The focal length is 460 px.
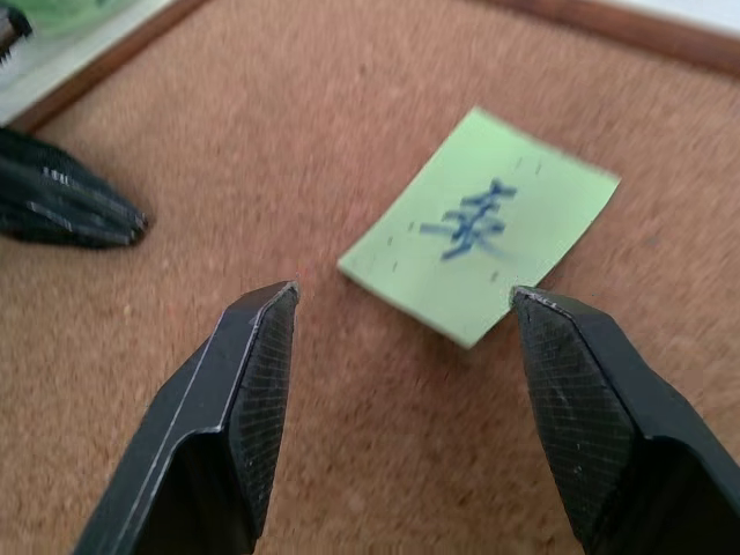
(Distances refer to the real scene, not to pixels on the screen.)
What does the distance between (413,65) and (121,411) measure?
0.530ft

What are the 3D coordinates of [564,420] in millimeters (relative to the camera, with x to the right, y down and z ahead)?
(35, 25, 78)

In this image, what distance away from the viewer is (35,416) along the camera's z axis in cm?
13.9

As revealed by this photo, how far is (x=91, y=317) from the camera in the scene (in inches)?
6.07

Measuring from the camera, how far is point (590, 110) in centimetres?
14.9

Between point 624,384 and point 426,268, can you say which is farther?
point 426,268

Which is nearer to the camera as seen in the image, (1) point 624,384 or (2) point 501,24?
(1) point 624,384

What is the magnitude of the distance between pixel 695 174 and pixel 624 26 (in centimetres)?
6.9

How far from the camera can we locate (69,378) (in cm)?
14.3

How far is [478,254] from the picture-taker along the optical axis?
5.16 inches

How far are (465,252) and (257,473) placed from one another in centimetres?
8.7

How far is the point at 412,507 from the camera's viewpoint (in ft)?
0.34

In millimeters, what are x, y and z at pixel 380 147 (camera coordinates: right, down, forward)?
(6, -46, 163)

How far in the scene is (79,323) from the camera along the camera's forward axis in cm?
15.4

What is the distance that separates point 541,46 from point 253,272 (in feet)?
0.44

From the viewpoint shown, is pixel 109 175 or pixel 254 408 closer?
pixel 254 408

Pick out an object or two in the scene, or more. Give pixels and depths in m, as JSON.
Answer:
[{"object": "green note", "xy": [481, 237], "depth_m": 0.134}]

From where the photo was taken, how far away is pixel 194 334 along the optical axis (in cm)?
14.1
